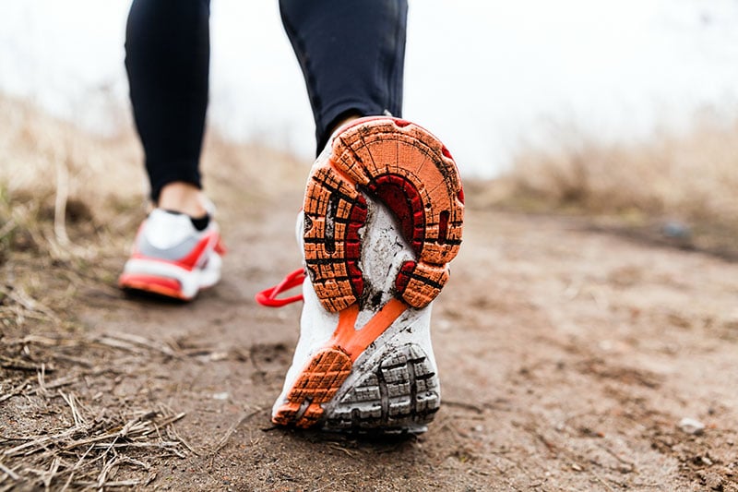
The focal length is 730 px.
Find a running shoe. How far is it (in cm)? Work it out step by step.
Pixel: (371, 280)
Edge pixels: (349, 429), (396, 119)
Size in the image = √((396 - 349)² + (429 - 119)²) = 314 px
True size ≈ 17.0 cm
Depth = focal length × true size / size in the image = 730 × 17.0 / 314 = 39.5 cm
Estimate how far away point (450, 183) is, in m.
0.388
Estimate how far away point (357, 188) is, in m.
0.383
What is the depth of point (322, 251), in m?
0.384
